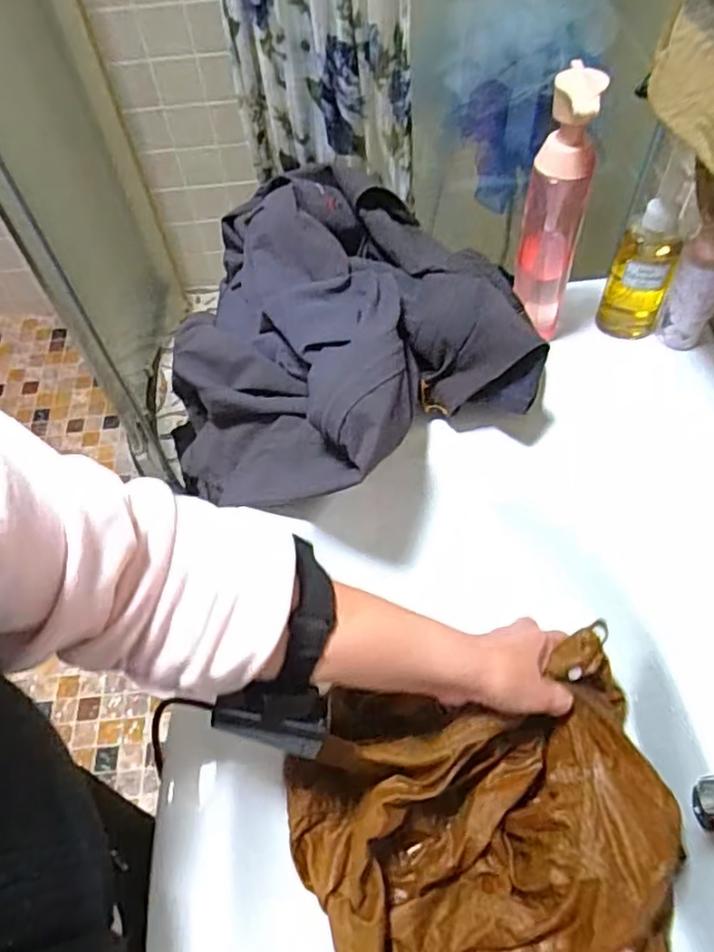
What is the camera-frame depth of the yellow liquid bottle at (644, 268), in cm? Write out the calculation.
Edges: (663, 200), (617, 338)
True size across the line of sight ~ 13.7 cm
Size in pixels = sqrt((663 - 617)**2 + (338 - 200)**2) = 145 px
Focal length ~ 660 px
Depth = focal length * true size / size in pixels = 660 * 13.7 / 145 = 62.4 cm
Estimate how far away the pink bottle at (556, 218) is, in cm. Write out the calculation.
Edges: (584, 64), (531, 323)
True size across the line of sight ~ 22.9 cm
Size in pixels = sqrt((584 - 531)**2 + (323 - 64)**2) = 264 px
Depth = focal length * true size / size in pixels = 660 * 22.9 / 264 = 57.2 cm
